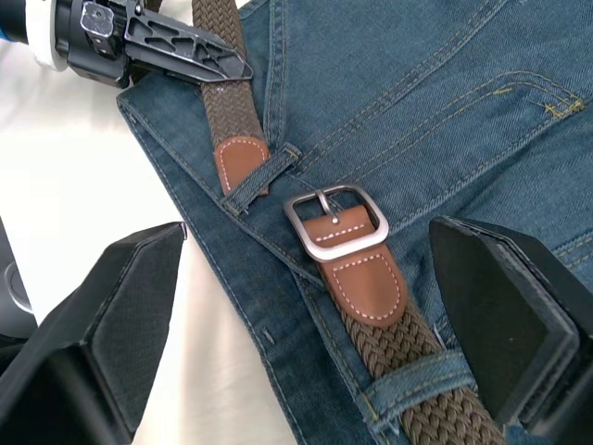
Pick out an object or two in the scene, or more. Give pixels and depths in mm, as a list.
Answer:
- braided belt [226, 101]: 215 mm
- silver buckle [334, 223]: 167 mm

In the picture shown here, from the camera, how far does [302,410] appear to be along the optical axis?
15.0 cm

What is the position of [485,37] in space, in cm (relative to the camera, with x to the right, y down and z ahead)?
(10.8, -10.4, 20.8)

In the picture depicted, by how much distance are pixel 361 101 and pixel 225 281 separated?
0.418 feet

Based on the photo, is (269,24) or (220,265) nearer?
(220,265)

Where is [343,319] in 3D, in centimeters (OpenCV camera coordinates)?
(1.8, 4.1, 14.7)

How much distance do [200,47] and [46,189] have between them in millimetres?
154

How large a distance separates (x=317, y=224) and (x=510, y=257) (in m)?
0.10

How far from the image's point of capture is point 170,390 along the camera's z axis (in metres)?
0.18

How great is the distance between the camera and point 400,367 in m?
0.13

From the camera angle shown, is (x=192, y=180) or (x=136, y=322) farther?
(x=192, y=180)

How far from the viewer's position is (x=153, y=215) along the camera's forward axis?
0.738ft

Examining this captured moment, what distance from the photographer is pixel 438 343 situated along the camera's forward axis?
14.2 centimetres

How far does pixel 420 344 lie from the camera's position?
5.45 inches

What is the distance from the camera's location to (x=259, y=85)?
0.744ft

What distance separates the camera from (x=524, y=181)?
16.2 cm

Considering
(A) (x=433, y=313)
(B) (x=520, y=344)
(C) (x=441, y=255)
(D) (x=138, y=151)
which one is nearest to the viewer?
(B) (x=520, y=344)

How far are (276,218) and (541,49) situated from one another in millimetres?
166
